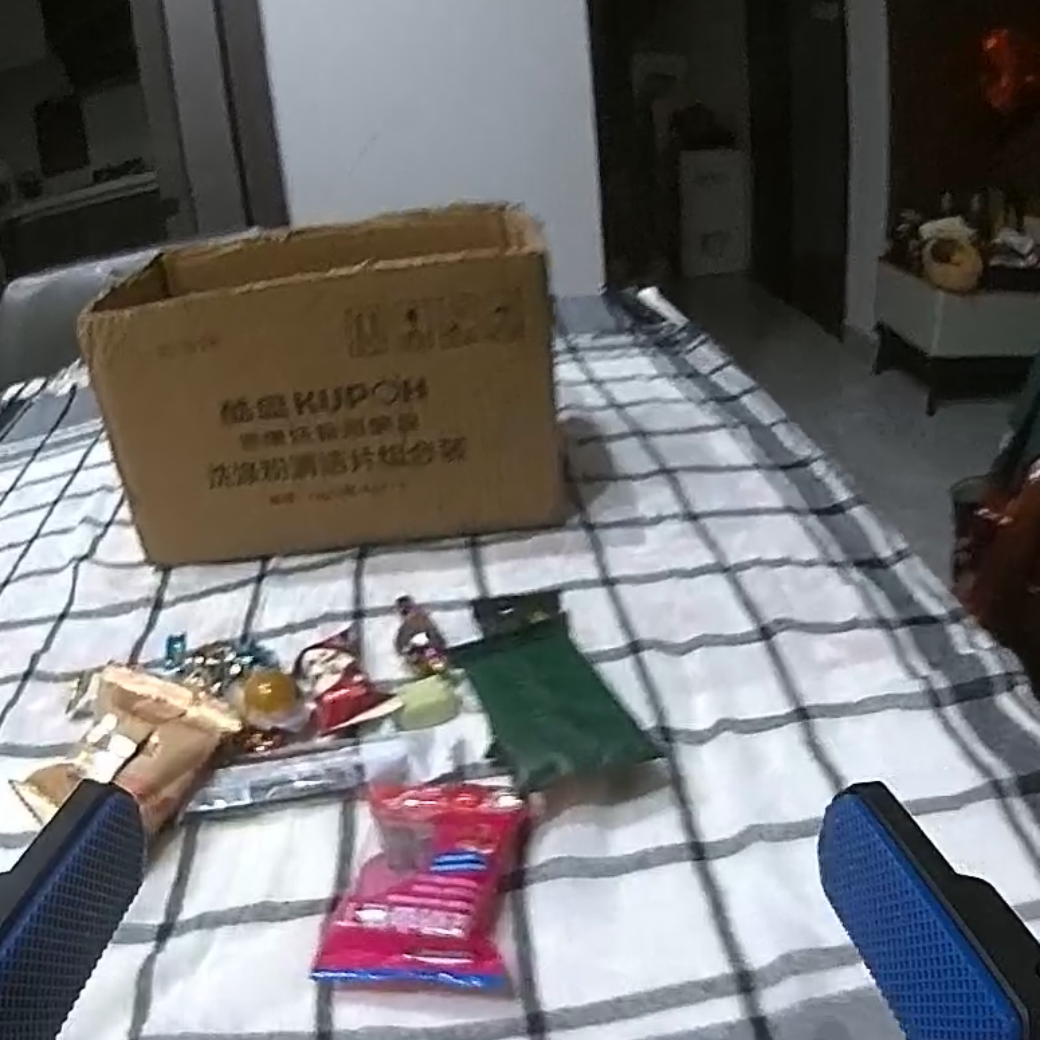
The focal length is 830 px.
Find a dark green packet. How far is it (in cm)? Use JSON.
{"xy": [558, 711], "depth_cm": 29.3}
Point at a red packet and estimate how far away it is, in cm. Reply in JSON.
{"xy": [438, 879], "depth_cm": 23.4}
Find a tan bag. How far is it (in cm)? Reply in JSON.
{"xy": [149, 745], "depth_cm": 27.6}
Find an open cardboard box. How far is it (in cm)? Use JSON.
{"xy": [337, 396], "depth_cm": 39.0}
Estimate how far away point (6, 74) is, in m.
2.975
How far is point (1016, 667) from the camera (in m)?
0.296
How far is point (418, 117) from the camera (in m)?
1.386
